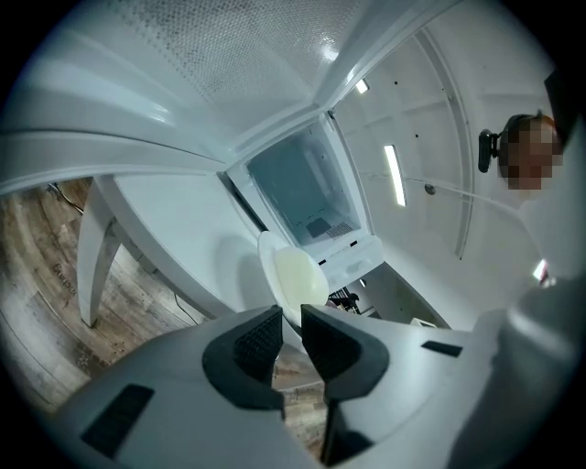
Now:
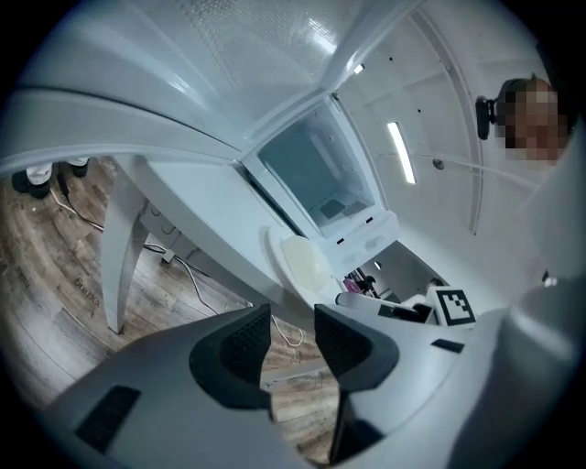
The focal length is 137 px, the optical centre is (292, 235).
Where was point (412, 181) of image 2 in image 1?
[402, 204]
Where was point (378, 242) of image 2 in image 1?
[360, 267]
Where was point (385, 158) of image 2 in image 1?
[378, 179]
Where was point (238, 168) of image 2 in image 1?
[223, 178]
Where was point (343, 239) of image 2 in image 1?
[325, 261]
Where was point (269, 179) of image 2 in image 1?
[253, 194]
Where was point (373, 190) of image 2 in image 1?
[359, 213]
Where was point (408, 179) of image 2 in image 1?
[399, 201]
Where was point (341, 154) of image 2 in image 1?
[333, 174]
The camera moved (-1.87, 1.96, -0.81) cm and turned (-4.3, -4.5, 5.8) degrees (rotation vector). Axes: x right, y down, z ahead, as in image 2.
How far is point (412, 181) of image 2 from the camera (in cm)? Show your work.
Match in image 1: (402, 204)
Lens distortion: too large to triangulate
Depth ≈ 203.7 cm
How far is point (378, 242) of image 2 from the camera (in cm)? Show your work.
Match in image 1: (360, 267)
Lens distortion: too large to triangulate
Depth ≈ 35.8 cm
